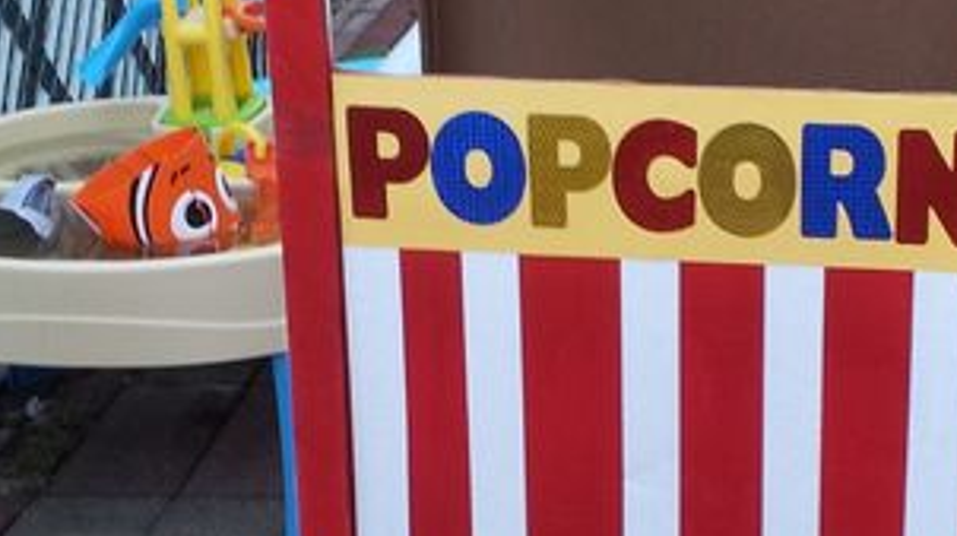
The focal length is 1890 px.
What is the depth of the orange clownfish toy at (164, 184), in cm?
359.4
